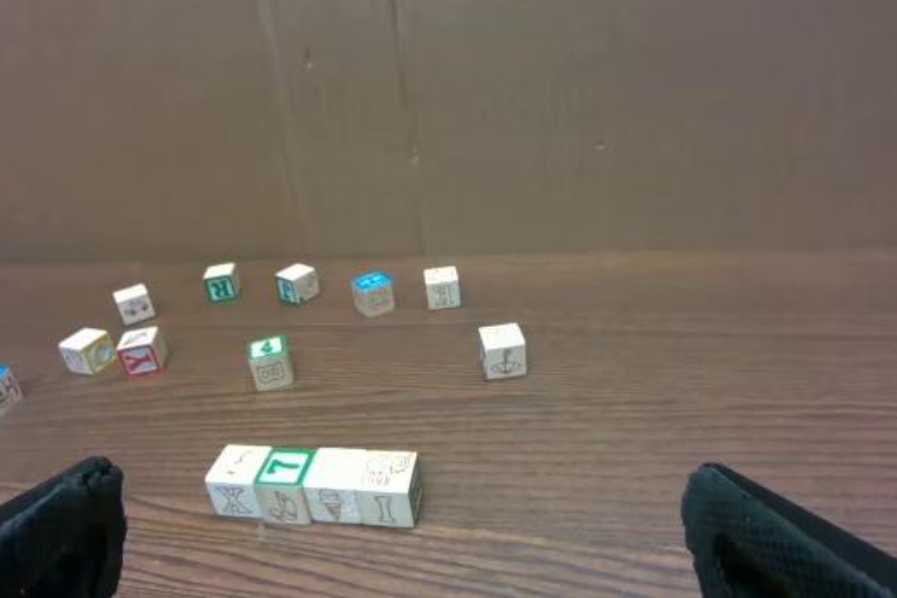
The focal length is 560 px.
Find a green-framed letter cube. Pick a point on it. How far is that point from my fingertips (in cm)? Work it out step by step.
Where the fingertips would meet: at (415, 490), depth: about 9.5 cm
Green-framed letter cube: at (280, 496), depth: about 30.9 cm
Forward = object depth - fingertip depth = 30.9 - 9.5 = 21.4 cm
Right of the fingertips: about -7.5 cm
Down from the fingertips: about 8.3 cm
Total distance = sqrt(forward^2 + right^2 + down^2) = sqrt(21.4^2 + (-7.5)^2 + 8.3^2) = 24.1 cm
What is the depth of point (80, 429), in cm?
42.4
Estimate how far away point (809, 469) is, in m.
0.31
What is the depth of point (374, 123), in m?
0.60
